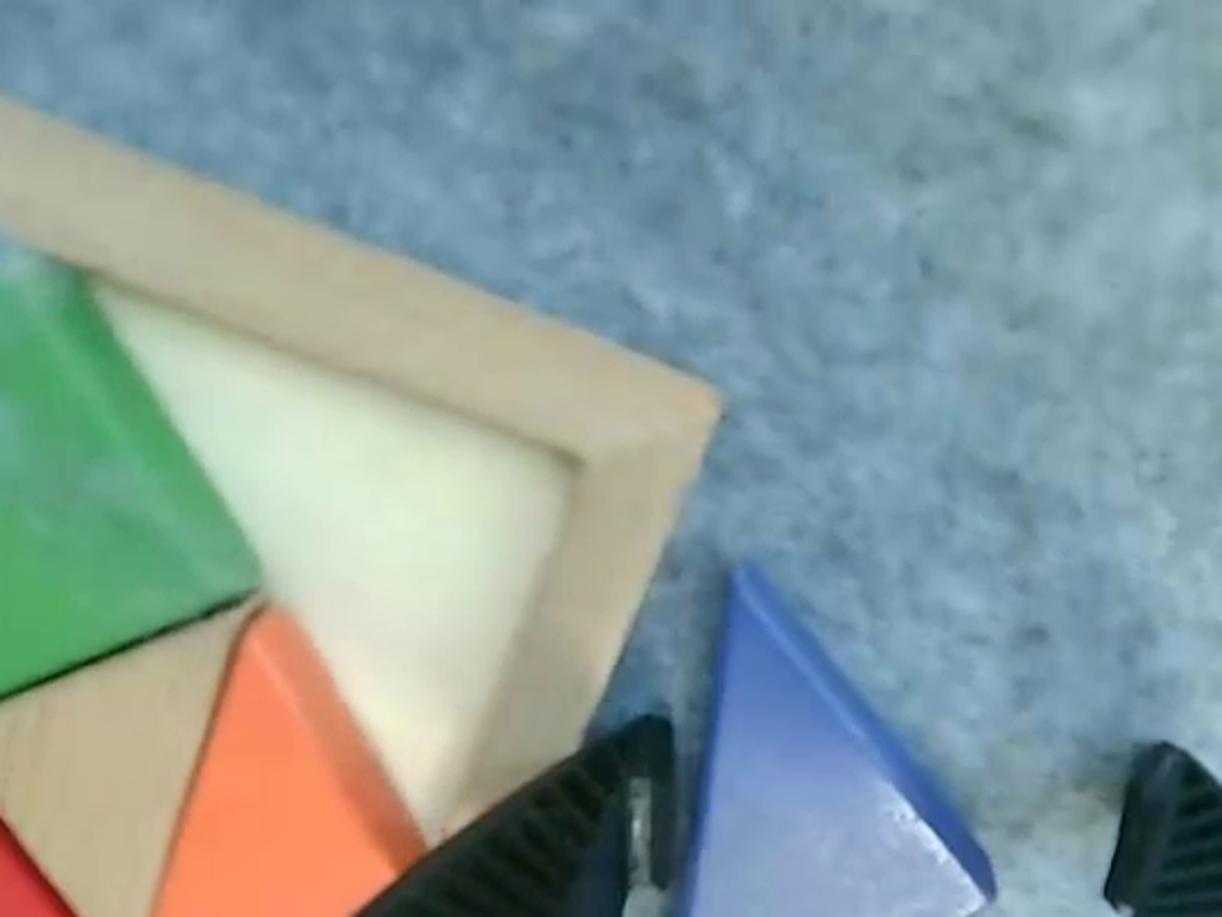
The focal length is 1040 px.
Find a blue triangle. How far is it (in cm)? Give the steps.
Pixel: (830, 855)
Opposite edges: (696, 820), (990, 866)
Size in pixels = sqrt((990 - 696)**2 + (866 - 820)**2) = 298 px
Actual size ~ 3.4 cm
Depth = focal length * actual size / size in pixels = 1040 * 3.4 / 298 = 11.9 cm
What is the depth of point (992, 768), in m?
0.118
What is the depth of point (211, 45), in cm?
9.3
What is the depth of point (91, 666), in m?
0.104
